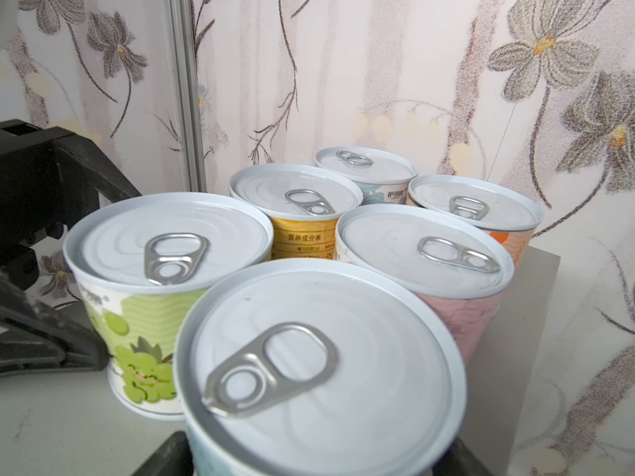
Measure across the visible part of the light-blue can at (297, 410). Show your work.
Physical span ~ 6.3 cm
Edge pixels: (183, 410), (463, 410)
Span in the image = 463 - 183 = 280 px
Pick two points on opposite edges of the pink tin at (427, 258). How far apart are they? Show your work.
Physical span ~ 7.5 cm
Edge pixels: (362, 206), (495, 313)
Span in the image = sqrt((495 - 362)**2 + (313 - 206)**2) = 171 px
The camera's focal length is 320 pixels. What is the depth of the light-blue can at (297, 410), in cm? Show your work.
Depth = focal length * physical span / span in the image = 320 * 6.3 / 280 = 7.2 cm
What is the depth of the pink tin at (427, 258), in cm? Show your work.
Depth = focal length * physical span / span in the image = 320 * 7.5 / 171 = 14.0 cm
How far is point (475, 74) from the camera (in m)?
0.365
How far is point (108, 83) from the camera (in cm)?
57.6
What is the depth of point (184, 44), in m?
0.623
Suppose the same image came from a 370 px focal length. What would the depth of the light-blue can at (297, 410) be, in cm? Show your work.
Depth = focal length * physical span / span in the image = 370 * 6.3 / 280 = 8.3 cm
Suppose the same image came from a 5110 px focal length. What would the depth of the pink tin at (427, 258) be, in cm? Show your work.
Depth = focal length * physical span / span in the image = 5110 * 7.5 / 171 = 224.1 cm
